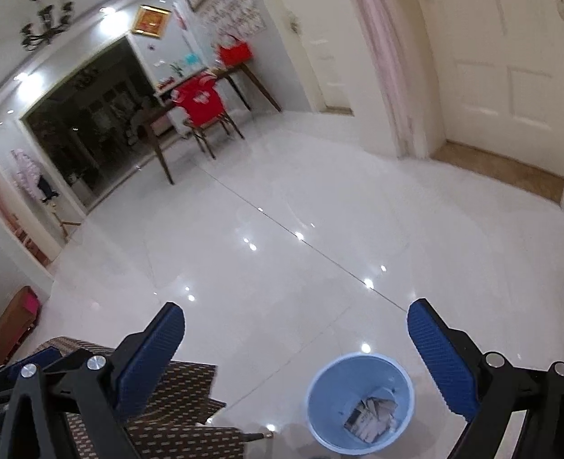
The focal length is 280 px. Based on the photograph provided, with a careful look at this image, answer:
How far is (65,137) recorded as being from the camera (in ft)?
12.120

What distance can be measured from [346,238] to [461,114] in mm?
956

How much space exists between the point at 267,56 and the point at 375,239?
7.302 feet

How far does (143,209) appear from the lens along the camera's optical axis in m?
2.572

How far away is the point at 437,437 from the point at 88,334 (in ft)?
6.574

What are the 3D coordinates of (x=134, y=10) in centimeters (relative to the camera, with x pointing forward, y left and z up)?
(275.4, 224.6, 321.6)

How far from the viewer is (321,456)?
609 millimetres

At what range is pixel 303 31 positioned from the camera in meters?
1.926

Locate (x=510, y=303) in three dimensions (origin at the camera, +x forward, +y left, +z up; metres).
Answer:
(0.672, -0.752, -0.250)

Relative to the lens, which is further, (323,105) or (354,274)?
(323,105)

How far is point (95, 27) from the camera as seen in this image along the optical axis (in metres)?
2.582

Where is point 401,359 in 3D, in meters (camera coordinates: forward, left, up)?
(0.741, -0.365, -0.404)

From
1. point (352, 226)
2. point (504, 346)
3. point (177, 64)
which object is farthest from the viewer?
point (177, 64)

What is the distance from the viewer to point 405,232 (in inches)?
43.14

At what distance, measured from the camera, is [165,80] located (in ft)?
11.611

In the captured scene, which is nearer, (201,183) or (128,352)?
(128,352)

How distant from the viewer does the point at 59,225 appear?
10.755 feet

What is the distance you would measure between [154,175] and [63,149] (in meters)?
2.441

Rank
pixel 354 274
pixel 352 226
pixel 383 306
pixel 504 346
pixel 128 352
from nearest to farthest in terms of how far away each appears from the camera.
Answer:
pixel 128 352 → pixel 504 346 → pixel 383 306 → pixel 354 274 → pixel 352 226

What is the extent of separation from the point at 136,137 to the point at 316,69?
376.6 cm

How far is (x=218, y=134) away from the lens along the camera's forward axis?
322.4cm

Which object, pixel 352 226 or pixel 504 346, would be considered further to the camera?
pixel 352 226

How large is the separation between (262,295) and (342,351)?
17.60 inches
